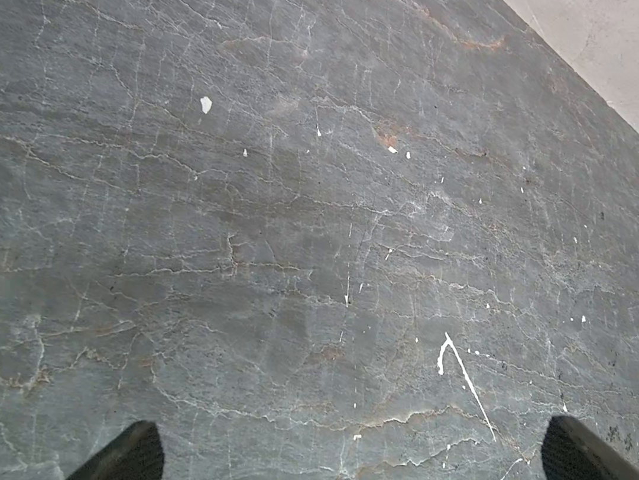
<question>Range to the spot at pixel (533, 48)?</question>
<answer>Close to 41.6 centimetres.</answer>
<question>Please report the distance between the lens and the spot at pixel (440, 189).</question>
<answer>The spot at pixel (440, 189) sits about 29.4 centimetres away.</answer>
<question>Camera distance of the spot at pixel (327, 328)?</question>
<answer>Around 22.7 centimetres.</answer>
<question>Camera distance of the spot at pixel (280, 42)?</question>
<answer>It's roughly 27.0 centimetres from the lens.</answer>
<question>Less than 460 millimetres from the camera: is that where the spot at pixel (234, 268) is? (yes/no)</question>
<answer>yes</answer>
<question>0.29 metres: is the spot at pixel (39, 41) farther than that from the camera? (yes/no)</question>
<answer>no</answer>
